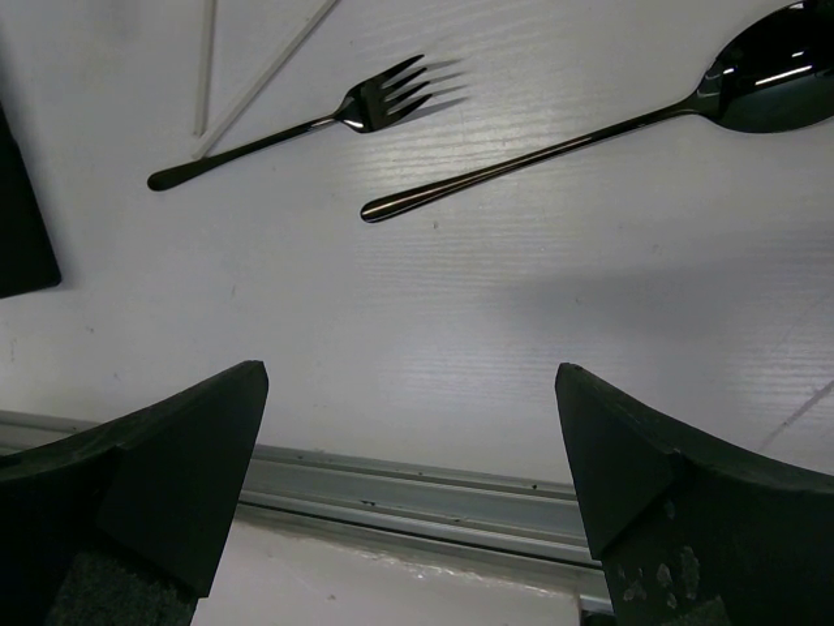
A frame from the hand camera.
sideways move needed to align with the black spoon @ x=766, y=76 in inches?
Answer: 4.6 to the right
Need the left-right offset of the black fork @ x=326, y=118 wrt the fingertips. (in inches)
Answer: 1.8 to the left
How far past the fingertips, in the pointing direction, is the black fork @ x=326, y=118 in inches? Leave out the unit.
Answer: 6.2
